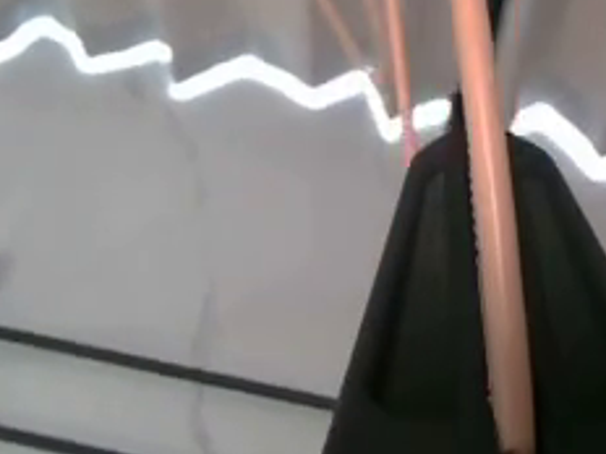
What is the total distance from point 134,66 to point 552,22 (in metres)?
0.766

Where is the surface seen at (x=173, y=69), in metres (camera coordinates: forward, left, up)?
(1.569, 0.231, 0.290)

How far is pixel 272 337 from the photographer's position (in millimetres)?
1315

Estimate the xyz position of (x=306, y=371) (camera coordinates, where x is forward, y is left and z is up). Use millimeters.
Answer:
(1284, -10, -216)

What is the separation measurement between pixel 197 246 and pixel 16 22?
1.936 feet

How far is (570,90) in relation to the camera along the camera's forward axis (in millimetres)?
1427

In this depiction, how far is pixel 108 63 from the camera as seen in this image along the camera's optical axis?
5.246 ft

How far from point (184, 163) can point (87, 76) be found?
0.272m

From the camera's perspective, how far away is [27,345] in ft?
4.329

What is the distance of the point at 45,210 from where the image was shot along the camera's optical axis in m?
1.449

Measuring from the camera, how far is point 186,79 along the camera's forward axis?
1.579m

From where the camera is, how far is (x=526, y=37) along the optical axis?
4.397ft

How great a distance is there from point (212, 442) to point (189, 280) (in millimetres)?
268

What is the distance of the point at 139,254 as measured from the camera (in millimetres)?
1400

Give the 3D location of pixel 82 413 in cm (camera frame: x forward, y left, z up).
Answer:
(126.2, 30.9, -26.5)

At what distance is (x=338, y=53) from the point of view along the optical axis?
1494 mm

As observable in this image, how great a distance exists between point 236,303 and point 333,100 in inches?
17.07
